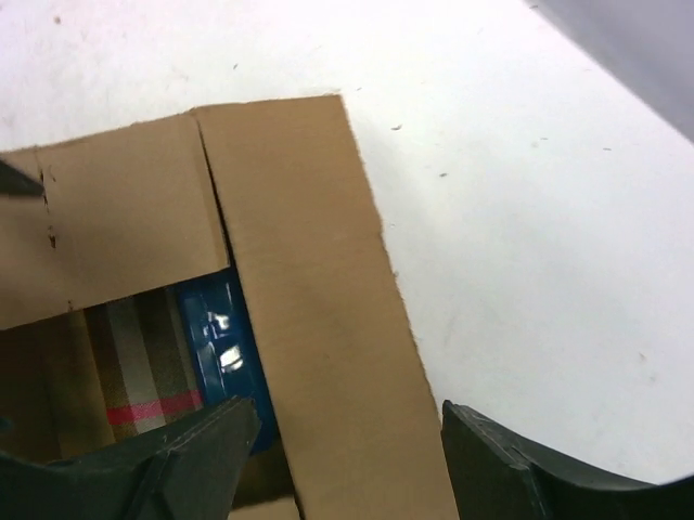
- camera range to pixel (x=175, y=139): 0.195 meters.
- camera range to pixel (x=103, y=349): 0.266 meters.
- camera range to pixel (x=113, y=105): 0.291 meters.
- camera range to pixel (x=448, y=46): 0.314 meters.
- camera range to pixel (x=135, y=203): 0.192 meters.
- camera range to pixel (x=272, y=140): 0.200 meters.
